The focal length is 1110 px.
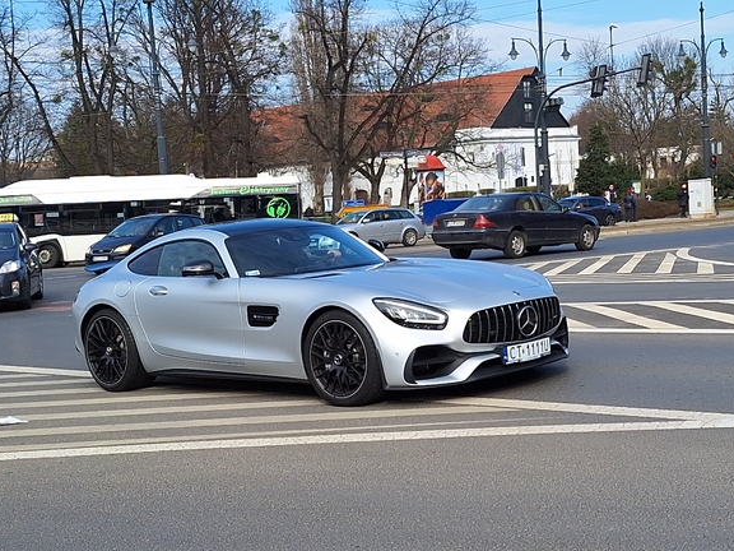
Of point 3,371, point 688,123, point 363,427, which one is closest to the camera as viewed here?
point 363,427

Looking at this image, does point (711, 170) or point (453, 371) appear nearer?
point (453, 371)

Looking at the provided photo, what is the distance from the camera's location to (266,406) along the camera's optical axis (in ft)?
26.7

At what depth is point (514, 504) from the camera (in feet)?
17.2

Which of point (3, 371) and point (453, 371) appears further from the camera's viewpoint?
point (3, 371)

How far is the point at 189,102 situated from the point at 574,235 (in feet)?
95.8

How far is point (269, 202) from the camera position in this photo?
4088 centimetres

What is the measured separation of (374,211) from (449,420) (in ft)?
112

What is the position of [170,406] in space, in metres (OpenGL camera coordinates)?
(-1.51, -1.00, -8.49)

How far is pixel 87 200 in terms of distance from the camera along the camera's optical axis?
127 feet

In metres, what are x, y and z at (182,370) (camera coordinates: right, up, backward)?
(-1.47, -0.76, -8.84)

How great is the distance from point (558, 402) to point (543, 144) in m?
38.3

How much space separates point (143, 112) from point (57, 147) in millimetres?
4659

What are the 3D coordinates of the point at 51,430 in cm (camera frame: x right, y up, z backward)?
(-220, -108, -775)

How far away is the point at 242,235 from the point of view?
8866mm

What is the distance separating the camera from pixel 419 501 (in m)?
5.40

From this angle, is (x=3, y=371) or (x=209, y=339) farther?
(x=3, y=371)

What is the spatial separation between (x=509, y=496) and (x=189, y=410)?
3.50 meters

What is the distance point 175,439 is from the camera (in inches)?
284

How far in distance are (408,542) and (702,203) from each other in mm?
46247

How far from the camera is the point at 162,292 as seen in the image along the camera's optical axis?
8907 millimetres

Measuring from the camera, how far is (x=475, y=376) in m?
7.55

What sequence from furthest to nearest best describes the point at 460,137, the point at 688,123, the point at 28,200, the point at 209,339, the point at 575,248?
the point at 688,123, the point at 460,137, the point at 28,200, the point at 575,248, the point at 209,339
